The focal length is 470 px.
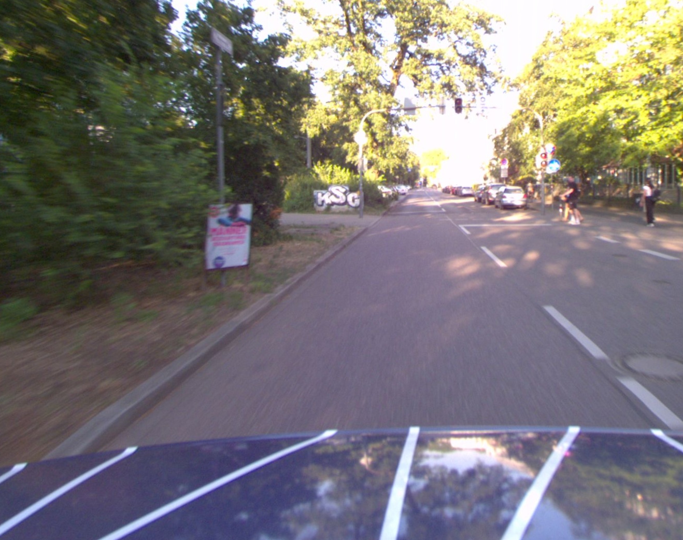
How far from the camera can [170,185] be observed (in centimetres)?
519

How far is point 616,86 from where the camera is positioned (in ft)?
66.2

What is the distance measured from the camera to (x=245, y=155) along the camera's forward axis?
1076cm

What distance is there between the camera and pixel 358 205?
85.9 feet

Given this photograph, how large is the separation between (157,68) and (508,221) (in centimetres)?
1643

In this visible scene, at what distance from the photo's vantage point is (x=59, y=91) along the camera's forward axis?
5400 millimetres

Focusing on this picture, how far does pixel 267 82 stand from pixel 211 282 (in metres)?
5.27

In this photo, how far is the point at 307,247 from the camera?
12158 mm

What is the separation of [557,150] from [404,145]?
460 inches

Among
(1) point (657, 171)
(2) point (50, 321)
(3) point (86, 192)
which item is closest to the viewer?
(3) point (86, 192)

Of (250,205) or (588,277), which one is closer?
(588,277)

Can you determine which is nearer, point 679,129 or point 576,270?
point 576,270

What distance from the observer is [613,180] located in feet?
93.4

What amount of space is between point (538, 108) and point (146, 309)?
99.8 ft

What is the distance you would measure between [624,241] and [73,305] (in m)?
12.5

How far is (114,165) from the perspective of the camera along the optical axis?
5.00m

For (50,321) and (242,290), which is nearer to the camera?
(50,321)

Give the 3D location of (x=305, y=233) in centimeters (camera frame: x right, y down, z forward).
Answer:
(-100, -120, 1514)

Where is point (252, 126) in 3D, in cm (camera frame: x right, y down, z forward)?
(-202, -335, 1110)

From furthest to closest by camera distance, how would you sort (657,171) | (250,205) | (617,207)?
(657,171)
(617,207)
(250,205)

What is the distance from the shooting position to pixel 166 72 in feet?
23.2

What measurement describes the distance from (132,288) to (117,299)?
0.70 m

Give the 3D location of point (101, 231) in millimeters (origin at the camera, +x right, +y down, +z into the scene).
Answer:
(-2258, -412, 4999)
